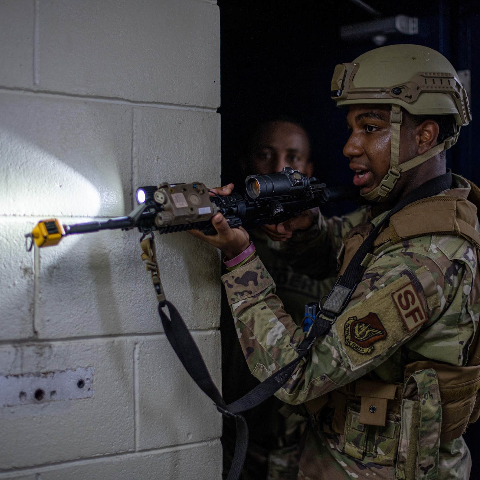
### what depth is the tan combat helmet located at (405,91) at
Write numbers in words.
one hundred thirty-four centimetres

### depth from camera for the airman in camouflage uniform located at (384,297)
Write numbers in words.
one hundred nineteen centimetres

### Between the rifle located at (203,207) and pixel (423,175), which is at greater depth?
pixel (423,175)

### Pixel (125,47) — depth? Write numbers in words.
one hundred twenty-four centimetres

### Is the distance from the camera to pixel (432,22) greater than the distance to pixel (220,263)? Return a boolean.
true

